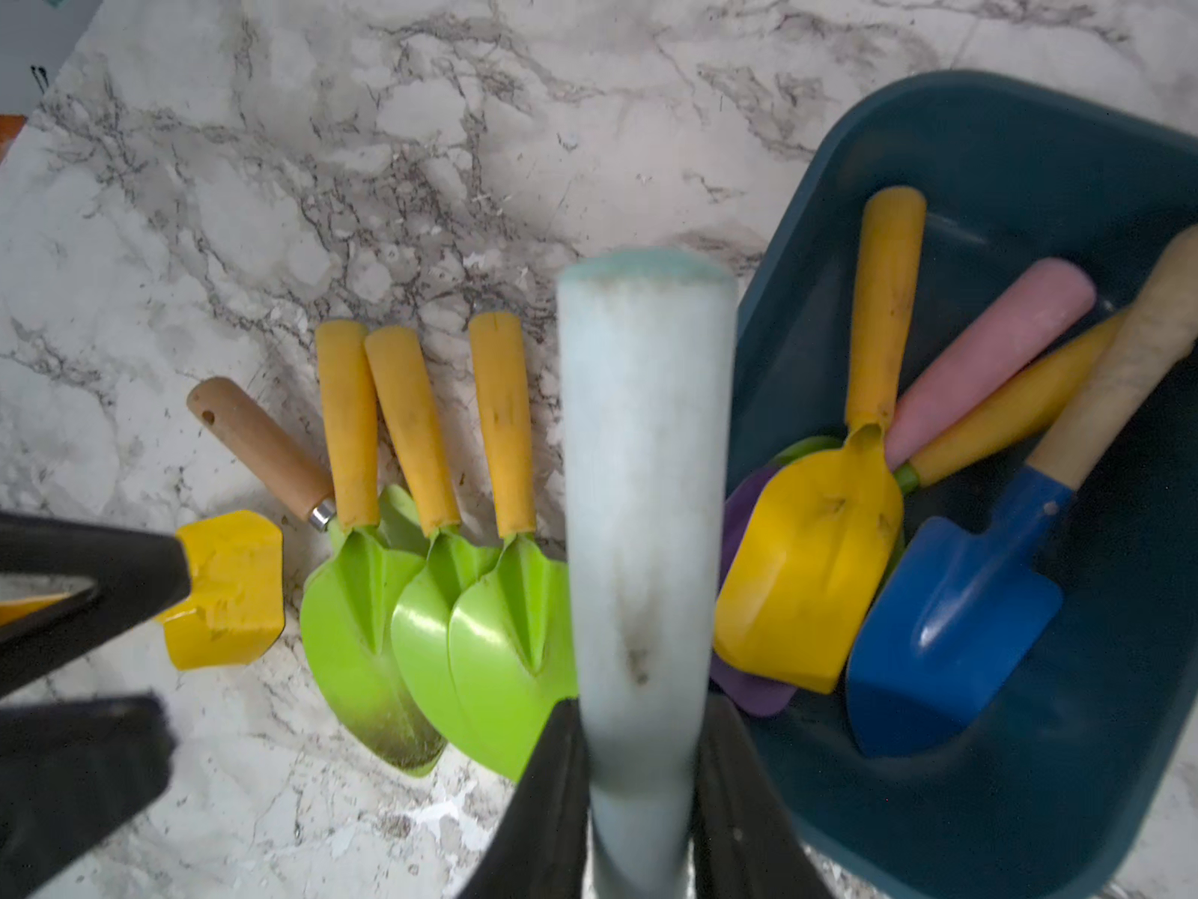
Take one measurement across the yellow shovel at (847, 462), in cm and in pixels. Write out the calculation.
Real size ≈ 16.1 cm
Edges: (766, 677), (917, 277)
Size in the image = √((917 − 766)² + (677 − 277)²) = 428 px
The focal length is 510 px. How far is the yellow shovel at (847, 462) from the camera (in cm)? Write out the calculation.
Distance = focal length × real size / size in the image = 510 × 16.1 / 428 = 19.2 cm
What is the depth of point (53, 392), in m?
0.30
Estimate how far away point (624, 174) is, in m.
0.27
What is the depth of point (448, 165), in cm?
28.2
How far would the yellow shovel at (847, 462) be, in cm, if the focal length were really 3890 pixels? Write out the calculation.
Distance = focal length × real size / size in the image = 3890 × 16.1 / 428 = 146.3 cm
